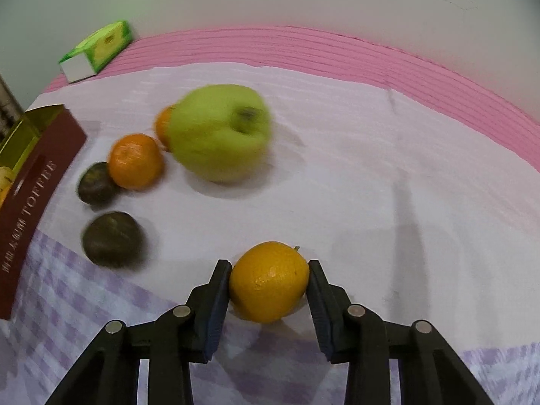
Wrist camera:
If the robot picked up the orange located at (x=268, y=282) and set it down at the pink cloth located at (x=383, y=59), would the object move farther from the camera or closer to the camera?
Farther
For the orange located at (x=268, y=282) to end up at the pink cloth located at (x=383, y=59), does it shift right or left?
Right
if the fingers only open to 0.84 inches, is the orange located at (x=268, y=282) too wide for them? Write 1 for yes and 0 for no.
1
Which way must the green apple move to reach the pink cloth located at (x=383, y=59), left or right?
Right
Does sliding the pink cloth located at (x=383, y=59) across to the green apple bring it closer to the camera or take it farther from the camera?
Closer
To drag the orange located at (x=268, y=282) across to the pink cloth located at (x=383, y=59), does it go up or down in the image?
Up
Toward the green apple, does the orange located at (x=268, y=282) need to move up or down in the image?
Up
